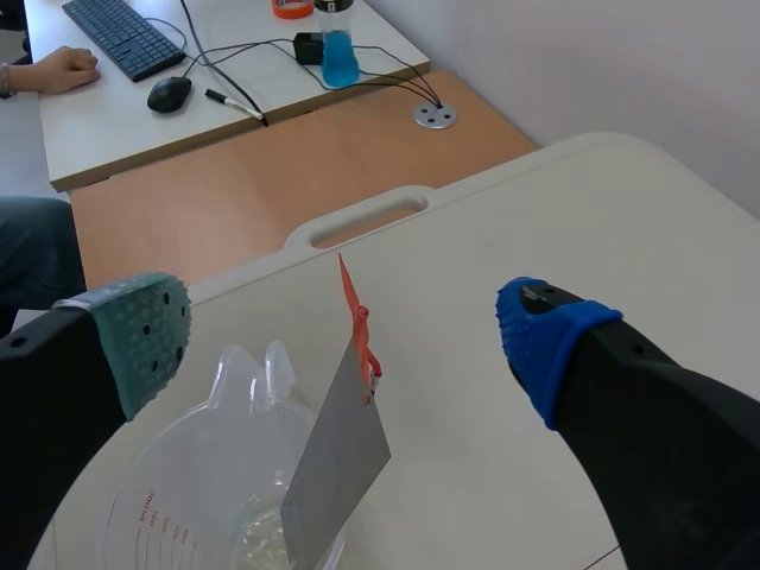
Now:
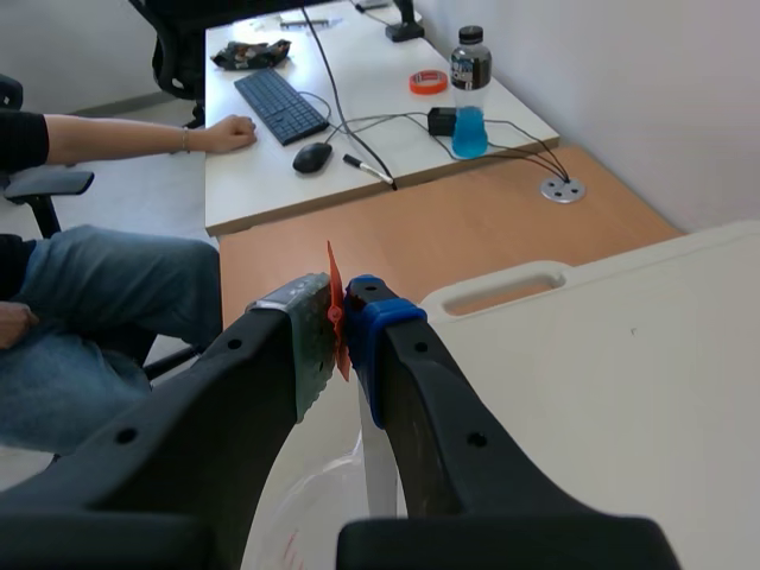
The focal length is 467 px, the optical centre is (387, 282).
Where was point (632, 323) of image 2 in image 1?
[489, 238]
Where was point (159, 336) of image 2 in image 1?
[21, 311]
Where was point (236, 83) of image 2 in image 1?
[66, 8]
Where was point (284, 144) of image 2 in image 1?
[134, 79]
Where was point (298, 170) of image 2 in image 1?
[155, 109]
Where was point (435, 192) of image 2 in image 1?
[308, 126]
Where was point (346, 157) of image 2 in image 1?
[208, 92]
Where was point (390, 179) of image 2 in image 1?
[259, 115]
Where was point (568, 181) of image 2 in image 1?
[440, 106]
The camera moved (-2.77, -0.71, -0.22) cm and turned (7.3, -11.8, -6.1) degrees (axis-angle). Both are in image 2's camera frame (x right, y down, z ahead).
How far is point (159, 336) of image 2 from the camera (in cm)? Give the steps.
Same point in image 1: (21, 311)
Lens distortion: small
With the camera's turn undone = (21, 311) rotated by (-7.3, 11.8, 6.1) degrees = (150, 334)
Parallax in x = 150 - 159 = -9 px, too small to triangulate
Depth by eye ≈ 156.1 cm
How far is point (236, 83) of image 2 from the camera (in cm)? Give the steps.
Same point in image 1: (66, 8)
Lens distortion: small
With the camera's turn undone = (66, 8) rotated by (-7.3, 11.8, 6.1) degrees = (228, 83)
Parallax in x = 228 - 236 = -8 px, too small to triangulate
Depth by eye ≈ 121.8 cm
